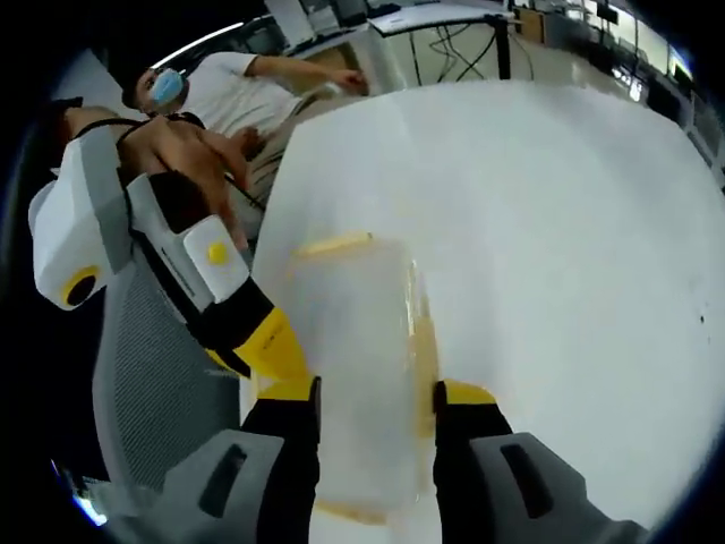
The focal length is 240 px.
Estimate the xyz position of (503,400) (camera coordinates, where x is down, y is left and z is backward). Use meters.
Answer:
(0.096, -0.100, -0.145)

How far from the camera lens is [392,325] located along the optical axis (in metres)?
0.198

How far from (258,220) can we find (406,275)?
9.20 inches

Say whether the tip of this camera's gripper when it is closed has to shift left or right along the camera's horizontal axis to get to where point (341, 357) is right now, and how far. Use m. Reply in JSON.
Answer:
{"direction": "left", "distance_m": 0.038}

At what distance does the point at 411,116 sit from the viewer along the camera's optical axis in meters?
0.308

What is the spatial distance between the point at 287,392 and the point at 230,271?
5.1 centimetres

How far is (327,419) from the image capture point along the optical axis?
182 millimetres

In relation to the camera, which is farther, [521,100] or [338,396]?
[521,100]

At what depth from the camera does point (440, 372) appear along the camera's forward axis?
171 millimetres

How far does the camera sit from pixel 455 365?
0.555ft

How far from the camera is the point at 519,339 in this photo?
0.159m

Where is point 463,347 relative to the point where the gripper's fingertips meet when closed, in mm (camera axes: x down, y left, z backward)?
(1, -60, -45)

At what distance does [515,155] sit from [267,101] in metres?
0.814

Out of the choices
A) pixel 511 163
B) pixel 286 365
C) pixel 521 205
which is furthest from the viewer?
pixel 511 163

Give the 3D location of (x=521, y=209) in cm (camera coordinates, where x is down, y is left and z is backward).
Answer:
(-6.6, -14.8, -19.8)

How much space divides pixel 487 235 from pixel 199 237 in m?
0.214

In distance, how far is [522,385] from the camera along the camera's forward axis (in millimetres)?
144

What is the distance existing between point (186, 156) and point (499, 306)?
0.227 metres

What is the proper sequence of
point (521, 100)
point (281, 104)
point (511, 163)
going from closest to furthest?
1. point (511, 163)
2. point (521, 100)
3. point (281, 104)

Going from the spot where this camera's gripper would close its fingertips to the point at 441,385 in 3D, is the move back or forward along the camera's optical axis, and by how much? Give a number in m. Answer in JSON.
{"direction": "back", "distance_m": 0.029}

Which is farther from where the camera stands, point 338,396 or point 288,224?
point 288,224

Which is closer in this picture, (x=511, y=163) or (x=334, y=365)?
(x=334, y=365)

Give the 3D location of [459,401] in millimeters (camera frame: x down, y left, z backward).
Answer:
(48, -33, -78)

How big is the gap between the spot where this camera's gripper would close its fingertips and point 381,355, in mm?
65

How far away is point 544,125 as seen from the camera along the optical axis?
0.752ft

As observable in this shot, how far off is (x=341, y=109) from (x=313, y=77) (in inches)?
22.02

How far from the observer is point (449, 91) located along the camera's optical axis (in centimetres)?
31.8
